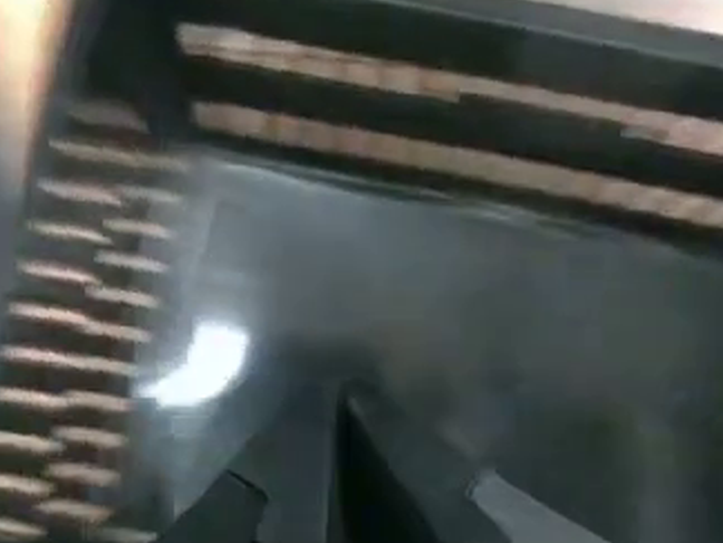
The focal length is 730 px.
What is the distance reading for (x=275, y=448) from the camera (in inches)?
3.15

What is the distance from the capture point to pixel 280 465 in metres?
0.08

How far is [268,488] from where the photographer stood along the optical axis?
7.1cm

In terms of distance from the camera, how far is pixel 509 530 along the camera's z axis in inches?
2.58
